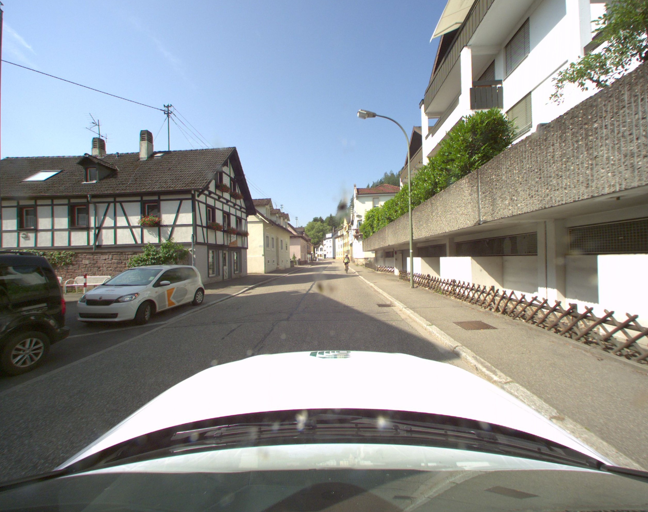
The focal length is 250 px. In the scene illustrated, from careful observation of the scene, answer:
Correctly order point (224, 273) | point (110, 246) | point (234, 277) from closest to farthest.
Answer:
point (110, 246), point (224, 273), point (234, 277)

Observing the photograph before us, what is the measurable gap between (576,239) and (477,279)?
2642mm

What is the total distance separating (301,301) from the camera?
8.56 metres

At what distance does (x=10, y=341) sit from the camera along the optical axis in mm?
3742

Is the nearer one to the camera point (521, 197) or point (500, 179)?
point (521, 197)

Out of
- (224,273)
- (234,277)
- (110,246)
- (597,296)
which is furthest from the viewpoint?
(234,277)

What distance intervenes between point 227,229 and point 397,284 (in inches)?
461

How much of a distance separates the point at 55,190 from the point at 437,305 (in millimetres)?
20763

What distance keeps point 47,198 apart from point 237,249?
1048cm

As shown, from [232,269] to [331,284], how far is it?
871 cm

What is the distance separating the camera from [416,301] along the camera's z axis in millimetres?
7791

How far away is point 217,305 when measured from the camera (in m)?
9.30

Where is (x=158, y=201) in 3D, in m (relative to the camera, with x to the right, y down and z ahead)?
(-9.11, -2.97, 13.94)

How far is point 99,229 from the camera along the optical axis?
46.5 ft

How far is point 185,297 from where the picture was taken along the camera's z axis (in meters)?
8.25

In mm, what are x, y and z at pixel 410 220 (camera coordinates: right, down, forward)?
(3792, -1511, 10950)

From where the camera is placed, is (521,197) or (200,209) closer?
(521,197)

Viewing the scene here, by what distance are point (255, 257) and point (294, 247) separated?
2385 centimetres

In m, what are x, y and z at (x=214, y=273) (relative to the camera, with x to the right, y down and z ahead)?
(-7.17, 1.11, 16.45)

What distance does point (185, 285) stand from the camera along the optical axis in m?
8.17

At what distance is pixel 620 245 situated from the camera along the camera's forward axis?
15.0 ft

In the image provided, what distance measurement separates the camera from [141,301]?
648cm

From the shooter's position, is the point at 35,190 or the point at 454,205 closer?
the point at 454,205
